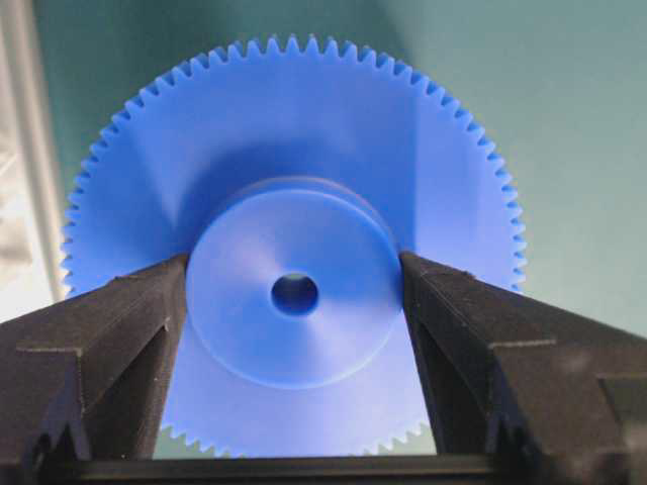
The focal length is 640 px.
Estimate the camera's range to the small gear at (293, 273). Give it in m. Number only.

0.172

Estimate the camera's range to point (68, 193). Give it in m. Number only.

0.232

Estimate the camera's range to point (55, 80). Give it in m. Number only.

0.223

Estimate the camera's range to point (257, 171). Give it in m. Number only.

0.160

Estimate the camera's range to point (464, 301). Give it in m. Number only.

0.120

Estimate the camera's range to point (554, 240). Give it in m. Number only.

0.250

